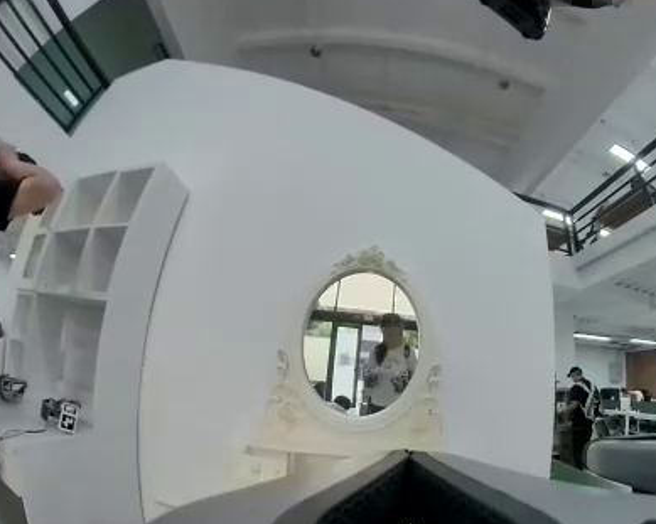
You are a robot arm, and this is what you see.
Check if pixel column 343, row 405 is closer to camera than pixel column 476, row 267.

yes

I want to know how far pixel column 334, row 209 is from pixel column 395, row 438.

990mm

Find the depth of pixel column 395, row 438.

740mm

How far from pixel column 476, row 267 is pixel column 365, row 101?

4871mm

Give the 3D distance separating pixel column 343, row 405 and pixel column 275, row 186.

1038mm

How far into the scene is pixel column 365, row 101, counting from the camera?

4763mm

